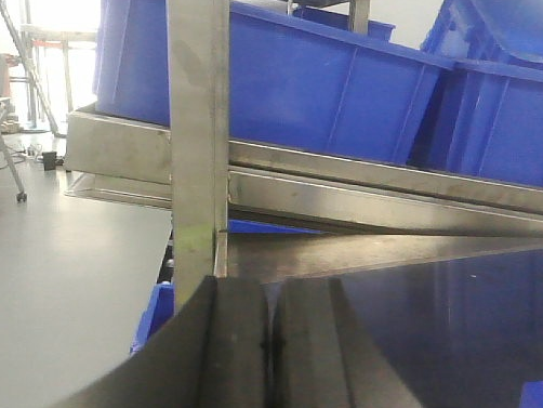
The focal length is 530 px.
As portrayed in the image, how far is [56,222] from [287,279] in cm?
207.3

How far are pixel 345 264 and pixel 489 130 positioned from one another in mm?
286

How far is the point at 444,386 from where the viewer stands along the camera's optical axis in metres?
0.356

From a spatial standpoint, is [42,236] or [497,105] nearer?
[497,105]

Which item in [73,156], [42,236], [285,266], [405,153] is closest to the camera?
[285,266]

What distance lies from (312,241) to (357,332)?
1.668 feet

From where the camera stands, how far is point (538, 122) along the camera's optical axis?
0.685 m

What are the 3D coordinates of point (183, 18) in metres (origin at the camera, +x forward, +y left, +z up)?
(0.530, 0.088, 0.185)

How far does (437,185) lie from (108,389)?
2.093 ft

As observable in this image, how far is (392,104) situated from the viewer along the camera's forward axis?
0.713 metres

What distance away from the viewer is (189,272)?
60.5 centimetres

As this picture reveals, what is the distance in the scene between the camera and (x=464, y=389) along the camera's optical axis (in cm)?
35.4

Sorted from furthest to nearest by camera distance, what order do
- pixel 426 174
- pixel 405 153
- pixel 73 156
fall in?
1. pixel 405 153
2. pixel 426 174
3. pixel 73 156

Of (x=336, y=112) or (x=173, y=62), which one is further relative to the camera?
(x=336, y=112)

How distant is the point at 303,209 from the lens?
2.020 feet

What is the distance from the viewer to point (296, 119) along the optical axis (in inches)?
27.56

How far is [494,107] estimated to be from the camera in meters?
0.673

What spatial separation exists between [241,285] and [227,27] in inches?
19.10

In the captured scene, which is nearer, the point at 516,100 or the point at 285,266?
the point at 285,266

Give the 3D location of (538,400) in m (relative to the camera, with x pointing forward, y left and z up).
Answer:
(0.243, -0.117, -0.086)

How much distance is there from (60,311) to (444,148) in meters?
1.324

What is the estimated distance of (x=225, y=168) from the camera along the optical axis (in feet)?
1.918

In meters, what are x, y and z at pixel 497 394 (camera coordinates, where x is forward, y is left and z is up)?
(0.351, -0.143, -0.121)
